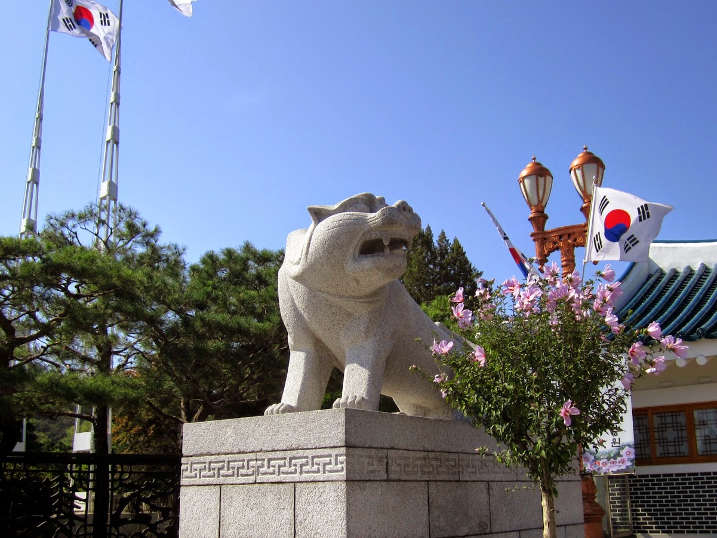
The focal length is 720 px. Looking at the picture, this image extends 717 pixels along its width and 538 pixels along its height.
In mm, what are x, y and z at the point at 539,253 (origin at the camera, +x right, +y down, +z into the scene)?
(2250, -190, 8878)

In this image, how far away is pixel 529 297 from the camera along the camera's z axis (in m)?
3.60

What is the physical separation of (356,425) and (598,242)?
21.4 ft

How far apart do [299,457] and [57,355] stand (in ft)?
16.4

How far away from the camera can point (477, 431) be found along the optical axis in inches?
170

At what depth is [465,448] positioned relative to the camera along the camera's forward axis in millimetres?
4182

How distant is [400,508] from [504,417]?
0.71 meters

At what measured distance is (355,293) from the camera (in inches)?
159

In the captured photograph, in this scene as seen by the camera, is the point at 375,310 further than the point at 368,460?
Yes

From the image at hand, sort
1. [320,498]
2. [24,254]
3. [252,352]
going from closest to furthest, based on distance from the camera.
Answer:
[320,498] → [24,254] → [252,352]

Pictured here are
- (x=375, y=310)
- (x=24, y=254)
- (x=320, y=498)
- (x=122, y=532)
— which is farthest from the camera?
(x=122, y=532)

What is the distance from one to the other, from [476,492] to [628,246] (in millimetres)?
5987

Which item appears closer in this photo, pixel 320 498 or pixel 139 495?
pixel 320 498

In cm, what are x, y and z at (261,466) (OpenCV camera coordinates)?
(-50, 102, 368)

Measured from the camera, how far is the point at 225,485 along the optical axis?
12.6ft

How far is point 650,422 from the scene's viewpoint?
10.5 meters

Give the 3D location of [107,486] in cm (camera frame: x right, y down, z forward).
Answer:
(-282, 244, 804)

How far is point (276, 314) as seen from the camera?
8257 mm

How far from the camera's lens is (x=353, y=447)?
3.38m

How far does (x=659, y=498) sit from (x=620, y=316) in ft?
9.02

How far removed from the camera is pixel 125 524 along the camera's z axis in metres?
8.51

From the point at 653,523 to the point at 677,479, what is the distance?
77 cm

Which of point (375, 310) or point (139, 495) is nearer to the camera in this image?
point (375, 310)
